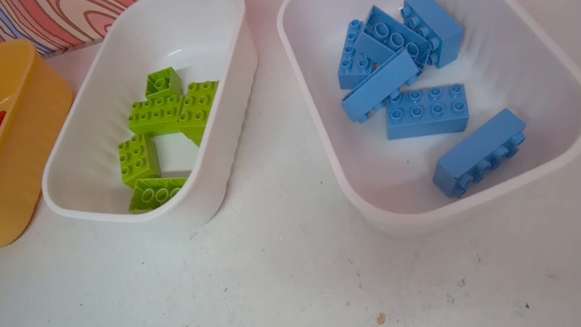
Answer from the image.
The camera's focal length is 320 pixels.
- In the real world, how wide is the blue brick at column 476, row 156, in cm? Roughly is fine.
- 3 cm
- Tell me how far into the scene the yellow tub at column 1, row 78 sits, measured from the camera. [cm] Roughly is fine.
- 43 cm
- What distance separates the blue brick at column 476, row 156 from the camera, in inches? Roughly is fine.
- 9 in
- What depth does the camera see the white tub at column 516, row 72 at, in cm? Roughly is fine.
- 24 cm
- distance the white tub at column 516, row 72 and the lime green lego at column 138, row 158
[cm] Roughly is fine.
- 35 cm
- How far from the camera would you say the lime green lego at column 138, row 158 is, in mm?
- 325 mm
